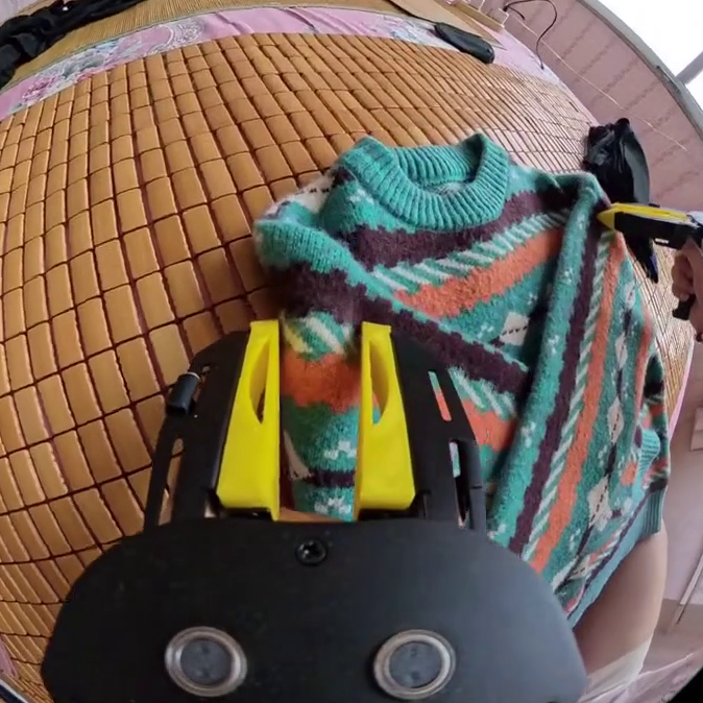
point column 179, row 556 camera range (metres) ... 0.044
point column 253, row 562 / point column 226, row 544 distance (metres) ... 0.007
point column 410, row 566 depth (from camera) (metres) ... 0.049
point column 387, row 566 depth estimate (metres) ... 0.048
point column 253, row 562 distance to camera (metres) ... 0.046
